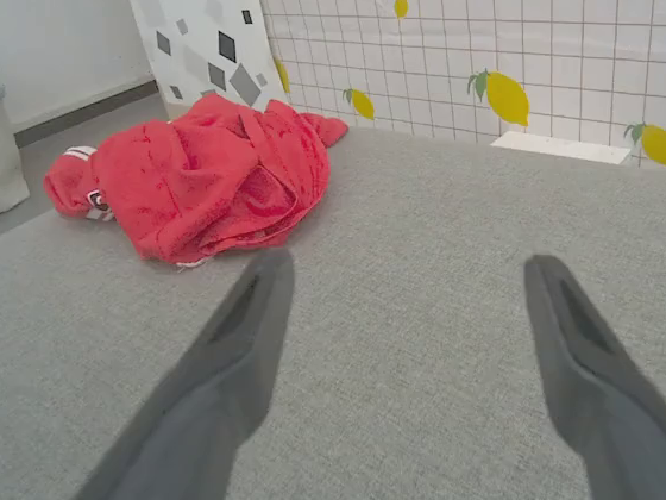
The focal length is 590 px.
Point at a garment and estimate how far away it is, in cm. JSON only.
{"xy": [211, 179], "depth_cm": 35.9}
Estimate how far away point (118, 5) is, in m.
1.931
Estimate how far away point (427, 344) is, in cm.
27.5
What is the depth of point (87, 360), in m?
0.308
